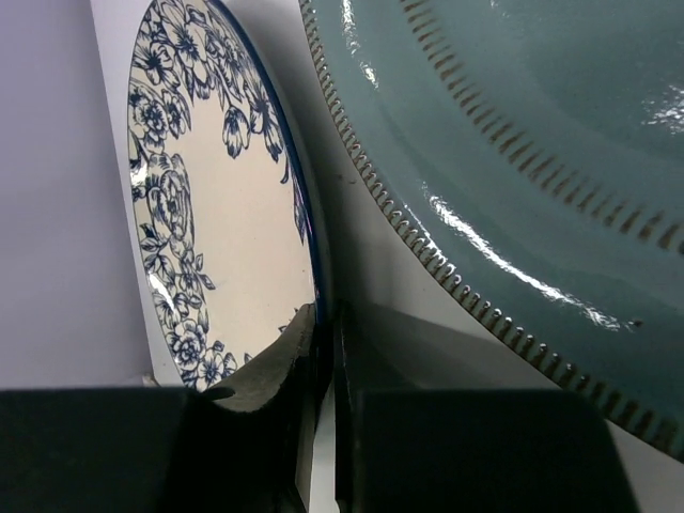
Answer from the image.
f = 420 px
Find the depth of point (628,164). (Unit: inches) 2.6 in.
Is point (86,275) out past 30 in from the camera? No.
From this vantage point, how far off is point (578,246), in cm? 6.9 cm.
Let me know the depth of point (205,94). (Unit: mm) 174 mm.
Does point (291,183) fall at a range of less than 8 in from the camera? Yes.
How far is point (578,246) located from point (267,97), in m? 0.103 m.
